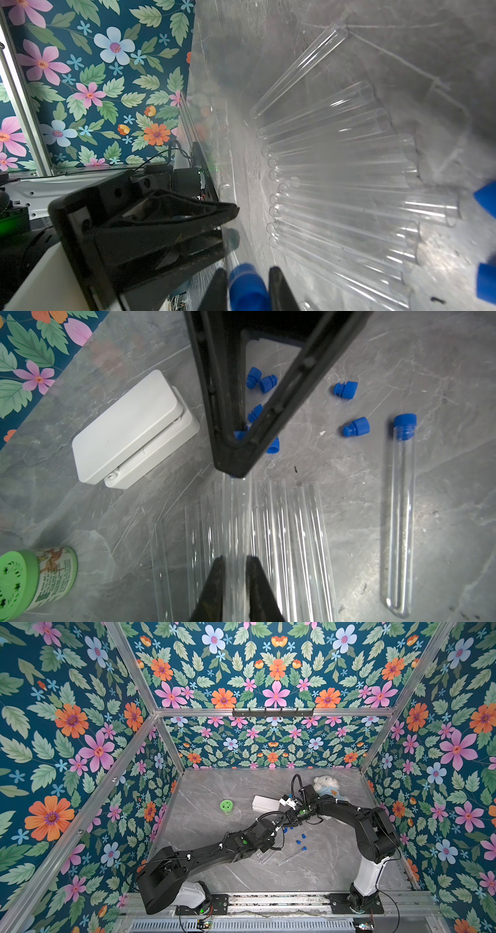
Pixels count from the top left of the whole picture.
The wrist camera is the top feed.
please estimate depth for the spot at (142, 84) 64.1 centimeters
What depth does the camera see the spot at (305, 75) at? 21.2 centimeters
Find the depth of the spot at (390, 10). 14.4 centimeters
